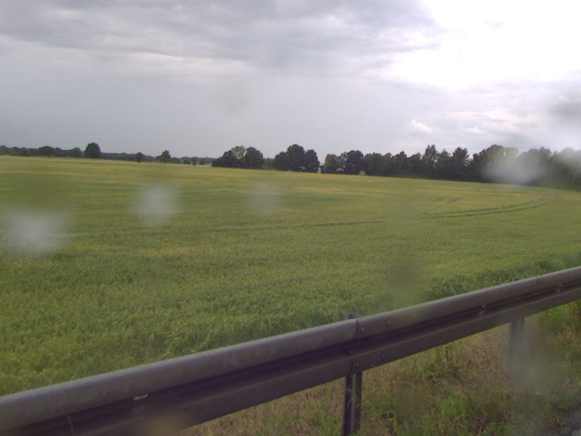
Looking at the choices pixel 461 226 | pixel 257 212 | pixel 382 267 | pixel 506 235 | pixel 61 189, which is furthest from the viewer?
pixel 61 189

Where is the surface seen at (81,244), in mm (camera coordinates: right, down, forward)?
(-6423, 776, 16908)

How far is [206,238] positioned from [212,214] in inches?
376

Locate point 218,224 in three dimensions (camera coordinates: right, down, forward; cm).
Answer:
(-332, 26, 2536)

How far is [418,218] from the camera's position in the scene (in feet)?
111

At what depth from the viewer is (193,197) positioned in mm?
43796

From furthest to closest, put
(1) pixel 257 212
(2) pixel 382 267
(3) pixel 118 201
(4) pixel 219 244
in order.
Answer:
(3) pixel 118 201 → (1) pixel 257 212 → (4) pixel 219 244 → (2) pixel 382 267

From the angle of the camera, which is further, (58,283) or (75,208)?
(75,208)

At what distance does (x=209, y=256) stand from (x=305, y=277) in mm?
4073

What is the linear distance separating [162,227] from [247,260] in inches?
341

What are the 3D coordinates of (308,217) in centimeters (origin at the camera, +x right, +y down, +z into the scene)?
(105, -3, 3096)

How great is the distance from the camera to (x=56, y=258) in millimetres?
14036

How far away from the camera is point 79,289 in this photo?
11205 millimetres

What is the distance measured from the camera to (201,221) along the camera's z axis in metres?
26.0

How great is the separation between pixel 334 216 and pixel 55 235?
17654 mm

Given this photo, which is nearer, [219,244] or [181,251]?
[181,251]

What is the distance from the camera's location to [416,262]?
52.5 feet

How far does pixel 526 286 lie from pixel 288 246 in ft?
26.7

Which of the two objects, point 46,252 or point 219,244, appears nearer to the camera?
point 46,252

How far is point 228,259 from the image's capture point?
598 inches

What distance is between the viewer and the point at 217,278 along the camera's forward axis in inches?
497

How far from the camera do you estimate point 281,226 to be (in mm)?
25731

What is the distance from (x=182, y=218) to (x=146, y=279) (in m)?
15.4
